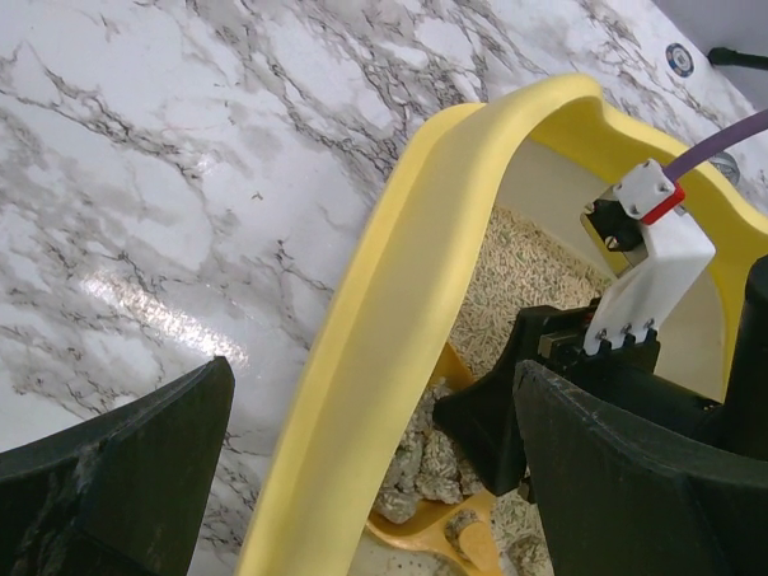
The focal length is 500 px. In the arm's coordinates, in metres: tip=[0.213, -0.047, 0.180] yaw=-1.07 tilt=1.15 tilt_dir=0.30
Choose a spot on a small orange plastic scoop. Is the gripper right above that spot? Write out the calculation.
Small orange plastic scoop: pixel (421, 533)
Going straight down, the gripper lands at: (301, 392)
Offset right in the image: about 0.086 m
Offset up in the image: about -0.076 m
Image right, in the arm's axes = (cos(yaw), sin(yaw)) = (cos(-1.07), sin(-1.07)) = (0.480, -0.877)
Image up, in the arm's axes = (-sin(yaw), cos(yaw)) = (0.877, 0.480)
Move = offset right * image right + offset up * image up = 0.086 * (0.480, -0.877) + (-0.076) * (0.877, 0.480) = (-0.025, -0.112) m
Goal = tip + move = (0.213, -0.047) + (-0.025, -0.112) = (0.188, -0.159) m
Length of the move = sqrt((-0.025)^2 + (-0.112)^2) = 0.115 m
Lined up (within 0.02 m)? 0.115 >= 0.02, so no
